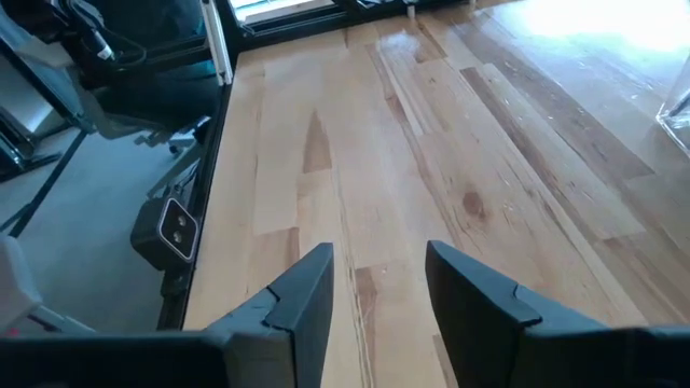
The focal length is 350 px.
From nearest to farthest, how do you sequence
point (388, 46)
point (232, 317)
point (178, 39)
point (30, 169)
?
point (232, 317) → point (388, 46) → point (178, 39) → point (30, 169)

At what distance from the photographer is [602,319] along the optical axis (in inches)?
8.66

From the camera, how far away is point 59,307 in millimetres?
1340

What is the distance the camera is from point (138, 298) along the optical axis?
4.234ft

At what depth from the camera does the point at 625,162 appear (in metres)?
0.302

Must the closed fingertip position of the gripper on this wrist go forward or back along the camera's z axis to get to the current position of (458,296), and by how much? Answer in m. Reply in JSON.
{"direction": "back", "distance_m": 0.029}

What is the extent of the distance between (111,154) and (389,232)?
2.271 m

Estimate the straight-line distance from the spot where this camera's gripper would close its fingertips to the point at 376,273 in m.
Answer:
0.168

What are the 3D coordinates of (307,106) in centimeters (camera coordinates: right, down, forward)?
(-5.8, -11.3, 45.3)

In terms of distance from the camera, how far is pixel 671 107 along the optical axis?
33.8cm

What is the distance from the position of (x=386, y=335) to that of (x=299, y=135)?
256mm

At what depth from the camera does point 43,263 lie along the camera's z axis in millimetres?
1523

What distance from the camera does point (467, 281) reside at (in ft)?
0.251

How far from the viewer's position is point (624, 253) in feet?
0.809

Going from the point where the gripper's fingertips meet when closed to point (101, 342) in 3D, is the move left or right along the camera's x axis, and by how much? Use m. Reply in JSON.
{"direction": "left", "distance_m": 0.035}

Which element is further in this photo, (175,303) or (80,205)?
(80,205)

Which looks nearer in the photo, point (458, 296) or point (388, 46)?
point (458, 296)

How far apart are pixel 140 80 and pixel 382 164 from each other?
519mm

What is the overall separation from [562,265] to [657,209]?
0.310 feet

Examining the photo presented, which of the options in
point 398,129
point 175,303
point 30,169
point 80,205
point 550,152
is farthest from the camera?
point 30,169

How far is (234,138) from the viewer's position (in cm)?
43.2

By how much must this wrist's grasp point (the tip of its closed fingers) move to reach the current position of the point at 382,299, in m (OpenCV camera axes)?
(0.011, 0.059, 0.147)

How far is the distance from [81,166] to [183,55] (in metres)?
1.904

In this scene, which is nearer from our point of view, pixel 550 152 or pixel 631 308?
pixel 631 308

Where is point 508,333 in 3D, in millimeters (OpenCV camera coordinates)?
(28, 25, 61)

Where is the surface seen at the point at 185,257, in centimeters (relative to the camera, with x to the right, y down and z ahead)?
(-14.0, 5.4, 29.2)

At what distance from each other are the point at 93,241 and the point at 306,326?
1899 millimetres
